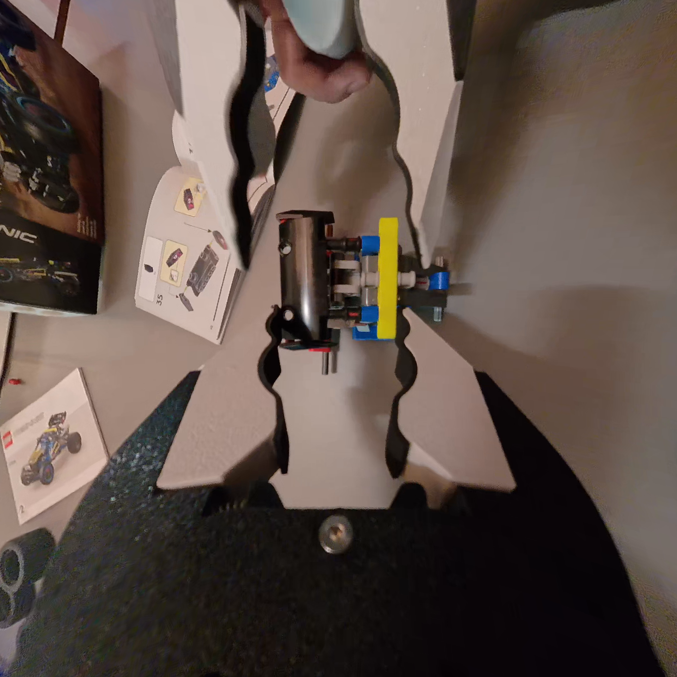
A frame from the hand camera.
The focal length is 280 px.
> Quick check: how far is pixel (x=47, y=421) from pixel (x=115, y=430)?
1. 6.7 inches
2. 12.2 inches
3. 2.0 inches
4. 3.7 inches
4
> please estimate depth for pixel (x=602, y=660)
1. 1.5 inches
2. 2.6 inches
1
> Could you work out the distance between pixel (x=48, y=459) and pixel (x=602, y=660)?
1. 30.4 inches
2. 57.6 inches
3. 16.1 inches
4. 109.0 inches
3
